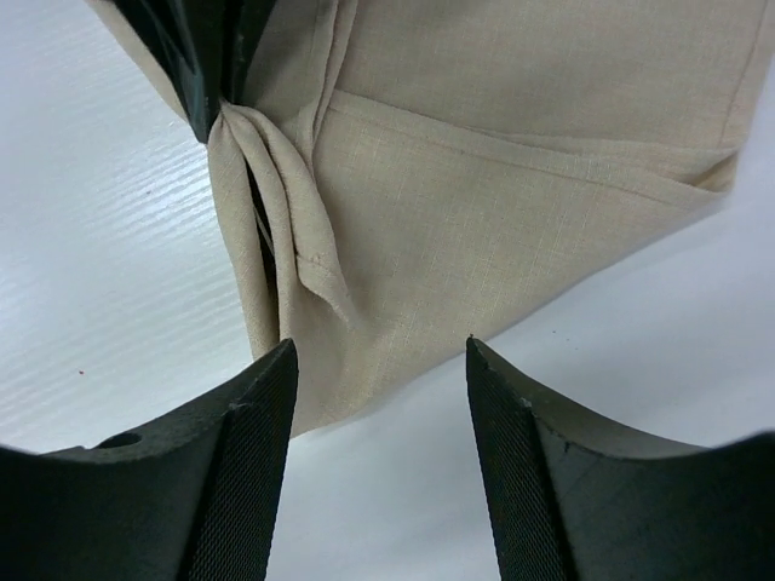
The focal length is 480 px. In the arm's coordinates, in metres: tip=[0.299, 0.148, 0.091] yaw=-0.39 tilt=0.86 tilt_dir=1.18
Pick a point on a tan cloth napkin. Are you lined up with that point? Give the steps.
Tan cloth napkin: at (455, 157)
Where the gripper would land if lowered vertically: (380, 332)
Error right in the image: about 0.036 m
Error up in the image: about 0.083 m
Image right, in the arm's axes = (cos(yaw), sin(yaw)) = (cos(-0.39), sin(-0.39)) = (0.925, -0.380)
Image up, in the arm's axes = (-sin(yaw), cos(yaw)) = (0.380, 0.925)
Move = error right * image right + error up * image up = 0.036 * (0.925, -0.380) + 0.083 * (0.380, 0.925) = (0.065, 0.063) m
New position = tip + move = (0.299, 0.148) + (0.065, 0.063) = (0.364, 0.211) m
Distance to move = sqrt(0.065^2 + 0.063^2) = 0.091 m
Lined up (within 0.02 m)? 0.091 >= 0.02, so no
